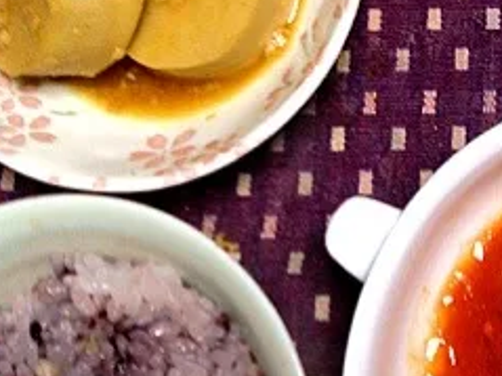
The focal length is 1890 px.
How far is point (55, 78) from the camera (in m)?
0.598
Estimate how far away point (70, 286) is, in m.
0.547
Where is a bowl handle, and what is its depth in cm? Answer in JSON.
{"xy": [360, 234], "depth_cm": 51.3}
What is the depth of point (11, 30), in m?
0.583
